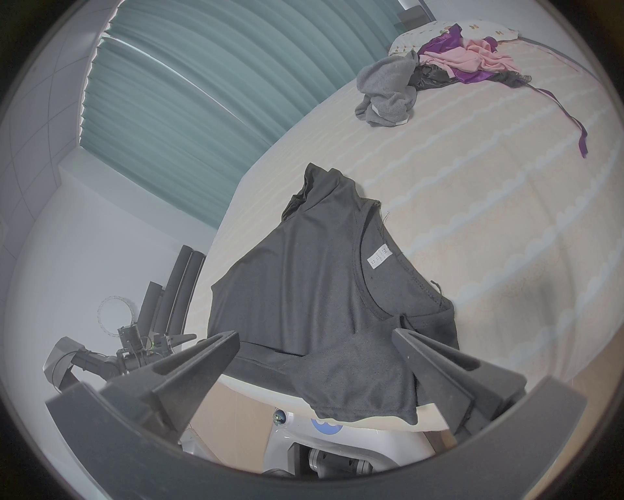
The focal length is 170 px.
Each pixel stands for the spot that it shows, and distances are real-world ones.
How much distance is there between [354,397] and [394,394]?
4.4cm

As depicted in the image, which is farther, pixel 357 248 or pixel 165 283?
pixel 165 283

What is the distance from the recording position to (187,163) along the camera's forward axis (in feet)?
5.05

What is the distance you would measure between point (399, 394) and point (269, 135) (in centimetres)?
185.9

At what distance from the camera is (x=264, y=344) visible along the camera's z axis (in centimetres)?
27.3

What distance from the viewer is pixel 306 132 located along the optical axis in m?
0.72

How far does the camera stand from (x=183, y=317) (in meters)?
1.64

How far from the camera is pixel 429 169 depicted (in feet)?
0.67

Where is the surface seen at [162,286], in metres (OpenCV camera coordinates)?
(-1.861, 0.451, 1.649)

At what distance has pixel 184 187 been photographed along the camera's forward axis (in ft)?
5.93

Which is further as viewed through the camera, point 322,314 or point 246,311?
point 246,311

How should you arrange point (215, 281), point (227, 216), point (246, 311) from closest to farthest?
point (246, 311) < point (215, 281) < point (227, 216)

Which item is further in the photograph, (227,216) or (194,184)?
(194,184)

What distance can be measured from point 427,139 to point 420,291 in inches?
10.32

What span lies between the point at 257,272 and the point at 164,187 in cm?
241.0

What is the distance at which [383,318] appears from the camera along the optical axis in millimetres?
169

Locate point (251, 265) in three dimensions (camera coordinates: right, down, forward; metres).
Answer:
(-0.160, 0.042, 0.431)

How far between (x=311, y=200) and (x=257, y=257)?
0.648 feet

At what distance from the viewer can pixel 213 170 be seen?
5.519ft

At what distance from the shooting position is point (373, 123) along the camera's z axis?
0.35m

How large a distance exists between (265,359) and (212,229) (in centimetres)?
271.5

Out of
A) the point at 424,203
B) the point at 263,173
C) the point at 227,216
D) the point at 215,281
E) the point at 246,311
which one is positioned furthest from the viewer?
the point at 227,216

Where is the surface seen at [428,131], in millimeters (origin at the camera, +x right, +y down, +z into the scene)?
(215, -218, 230)
